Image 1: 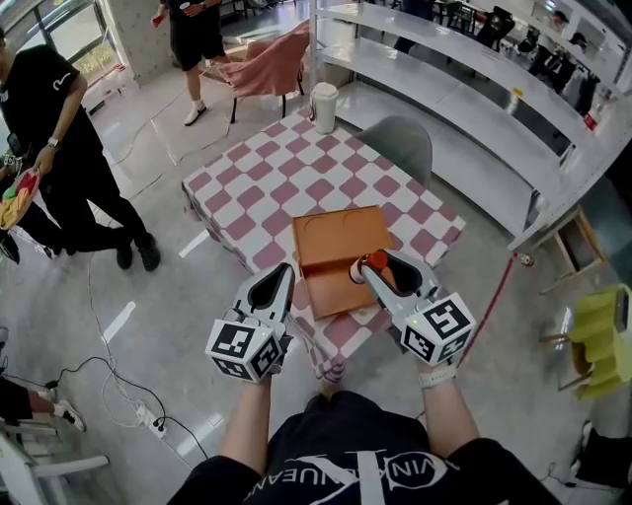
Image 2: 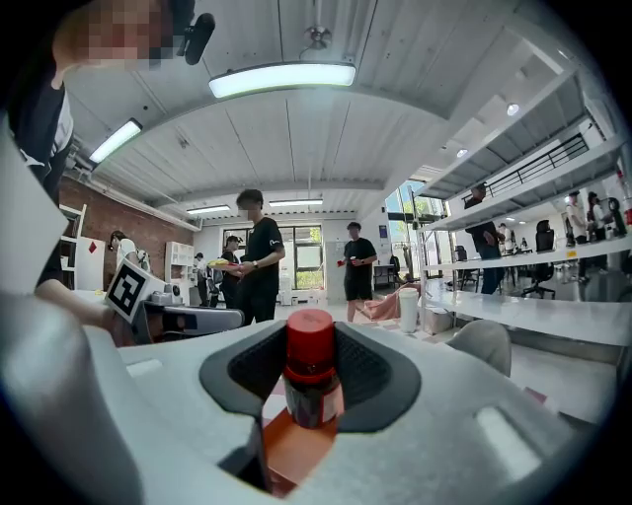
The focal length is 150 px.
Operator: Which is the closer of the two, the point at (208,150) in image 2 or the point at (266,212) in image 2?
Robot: the point at (208,150) in image 2
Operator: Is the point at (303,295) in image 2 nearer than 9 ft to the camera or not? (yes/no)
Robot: No.
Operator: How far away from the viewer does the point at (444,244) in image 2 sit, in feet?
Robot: Its depth is about 16.1 ft.
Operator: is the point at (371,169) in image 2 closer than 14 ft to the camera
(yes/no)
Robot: Yes.
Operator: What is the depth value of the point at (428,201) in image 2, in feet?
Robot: It's roughly 17.8 ft from the lens.
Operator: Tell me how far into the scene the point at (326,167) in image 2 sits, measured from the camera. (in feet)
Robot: It's roughly 8.3 ft from the lens.
